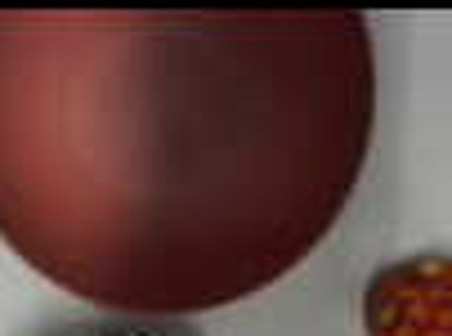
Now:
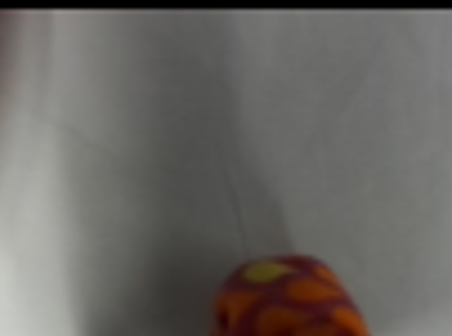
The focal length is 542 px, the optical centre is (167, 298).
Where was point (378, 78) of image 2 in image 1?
out of view
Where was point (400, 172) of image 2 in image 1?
out of view
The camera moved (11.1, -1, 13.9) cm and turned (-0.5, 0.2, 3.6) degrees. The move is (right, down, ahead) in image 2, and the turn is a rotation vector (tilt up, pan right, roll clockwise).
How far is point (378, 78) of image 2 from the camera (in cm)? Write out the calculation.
Same point in image 1: out of view, so can't triangulate
Depth ≈ 14.8 cm
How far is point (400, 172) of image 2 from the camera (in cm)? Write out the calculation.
Same point in image 1: out of view, so can't triangulate
Depth ≈ 15.6 cm
